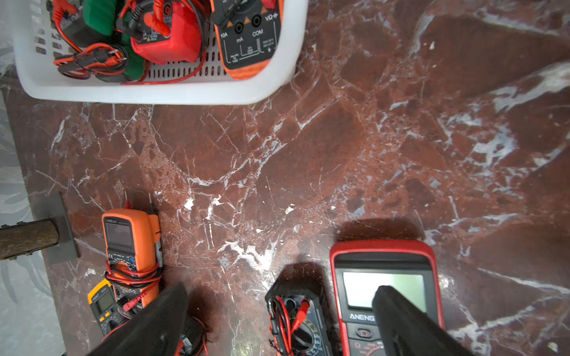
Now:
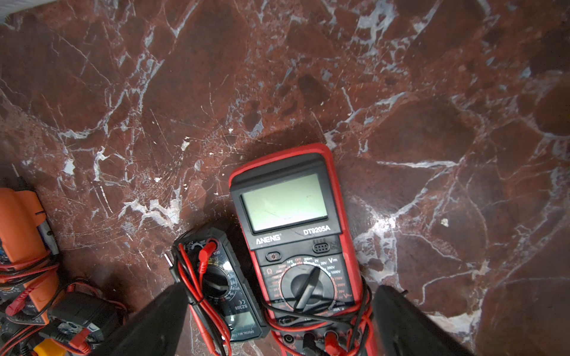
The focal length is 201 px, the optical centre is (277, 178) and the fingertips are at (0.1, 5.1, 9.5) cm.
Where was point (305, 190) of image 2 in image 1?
[408, 287]
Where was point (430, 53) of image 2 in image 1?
[550, 185]
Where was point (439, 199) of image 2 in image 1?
[548, 322]
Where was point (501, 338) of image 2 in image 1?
out of view
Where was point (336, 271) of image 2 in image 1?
out of view
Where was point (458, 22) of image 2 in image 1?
out of view
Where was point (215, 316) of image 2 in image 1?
out of view
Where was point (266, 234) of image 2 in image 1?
[361, 312]
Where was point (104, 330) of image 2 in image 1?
[193, 346]
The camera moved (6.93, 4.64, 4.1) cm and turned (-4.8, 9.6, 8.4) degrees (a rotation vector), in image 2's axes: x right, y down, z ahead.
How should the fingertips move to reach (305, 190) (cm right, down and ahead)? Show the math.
Same point in image 1: (408, 287)
Lens distortion: small
Corrected for the turn = (408, 287) rotated by (4.8, -9.6, -8.4) degrees = (372, 242)
Disparity in x = 372 - 305 = 67 px
Pixels from centre = 372 - 277 = 95 px
Depth = (focal length * move right - pixels from centre * move ahead) / disparity = (201 * 6.93 - 95 * 4.1) / 67 = (1392.93 - 389.5) / 67 = 1003.43 / 67 = 15.0 cm
Right of the camera = (x - centre x) * depth / focal length = (305 - 277) * 15.0 / 201 = 2.1 cm
Down from the camera = (y - centre y) * depth / focal length = (190 - 178) * 15.0 / 201 = 0.9 cm
From the fingertips = (right, down, depth) - fingertips = (2.1, 0.9, 15.0) - (0.1, 5.1, 9.5) = (2.0, -4.2, 5.5) cm
If I closed now, would that point be between the fingertips? no
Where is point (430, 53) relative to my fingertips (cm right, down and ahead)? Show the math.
Same point in image 1: (550, 185)
Lens distortion: small, but non-square pixels can throw off triangulation
Depth by eye: about 14.4 cm
Right of the camera: about 11.0 cm
Down from the camera: about -8.4 cm
From the fingertips = (right, down, depth) - fingertips = (11.0, -8.4, 14.4) - (0.1, 5.1, 9.5) = (10.9, -13.5, 4.9) cm
If I closed now, would that point be between the fingertips? no
